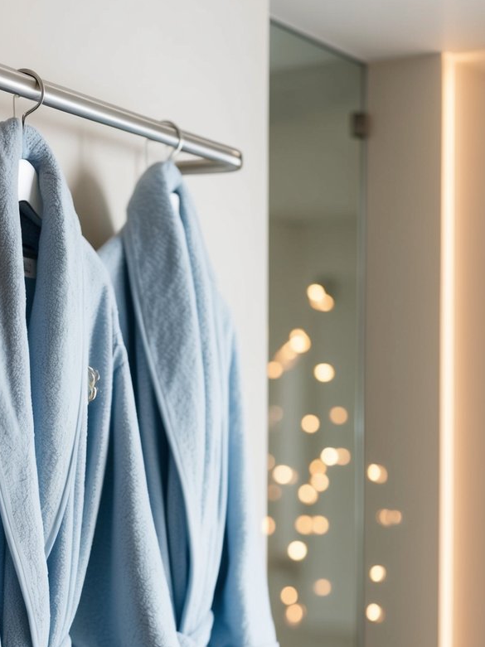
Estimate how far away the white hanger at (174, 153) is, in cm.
165.8
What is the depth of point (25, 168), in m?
1.44
